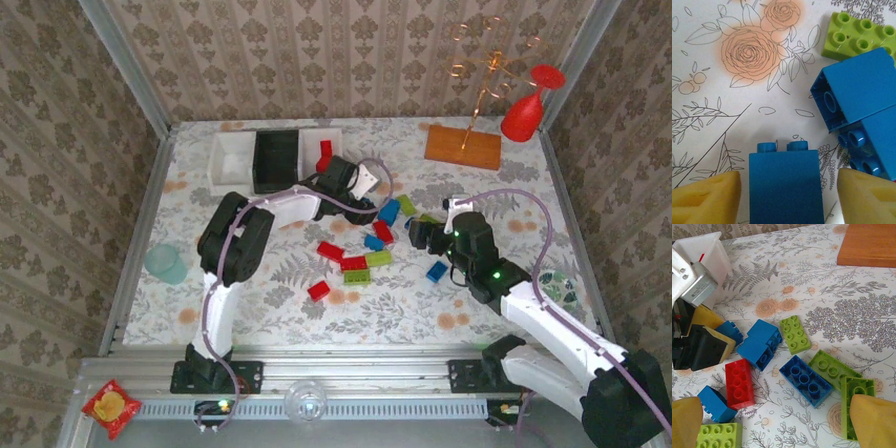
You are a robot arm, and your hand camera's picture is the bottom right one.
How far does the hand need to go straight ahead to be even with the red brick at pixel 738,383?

Still 13.6 cm.

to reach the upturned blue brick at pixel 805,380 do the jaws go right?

Yes

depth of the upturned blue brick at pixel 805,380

I'd say 23.8 cm.

